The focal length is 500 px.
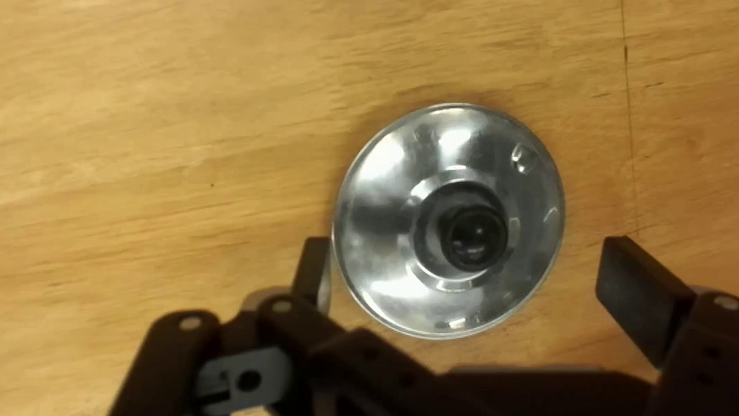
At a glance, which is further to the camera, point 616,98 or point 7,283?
point 616,98

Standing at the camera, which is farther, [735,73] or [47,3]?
[735,73]

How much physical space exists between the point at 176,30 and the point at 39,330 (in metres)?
0.126

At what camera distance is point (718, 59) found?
0.710 feet

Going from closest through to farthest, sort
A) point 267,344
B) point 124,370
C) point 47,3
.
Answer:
point 267,344, point 47,3, point 124,370

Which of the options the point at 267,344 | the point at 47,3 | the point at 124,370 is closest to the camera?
the point at 267,344

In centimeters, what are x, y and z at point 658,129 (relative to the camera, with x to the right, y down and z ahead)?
(12.6, -3.5, 21.8)

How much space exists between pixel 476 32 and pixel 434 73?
0.023 m

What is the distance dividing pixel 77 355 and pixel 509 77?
204mm

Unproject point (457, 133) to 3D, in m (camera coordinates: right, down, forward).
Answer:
(0.033, -0.028, 0.191)

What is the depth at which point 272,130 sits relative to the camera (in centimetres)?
19.5

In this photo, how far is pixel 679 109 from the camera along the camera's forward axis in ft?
0.716

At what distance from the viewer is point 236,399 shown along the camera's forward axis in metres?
0.113

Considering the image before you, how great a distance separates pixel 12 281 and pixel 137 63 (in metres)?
0.095

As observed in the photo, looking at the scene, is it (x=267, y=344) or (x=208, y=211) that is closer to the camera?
(x=267, y=344)

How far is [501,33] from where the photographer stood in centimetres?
20.0

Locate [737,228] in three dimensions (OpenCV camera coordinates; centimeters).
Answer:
(17.2, 1.0, 23.4)

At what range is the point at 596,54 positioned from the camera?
0.207 meters

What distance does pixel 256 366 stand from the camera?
0.112 meters

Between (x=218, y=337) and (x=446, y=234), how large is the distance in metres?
0.104

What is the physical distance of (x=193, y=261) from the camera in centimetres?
20.1

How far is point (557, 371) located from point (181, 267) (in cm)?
15.1

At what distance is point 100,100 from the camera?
0.184 m
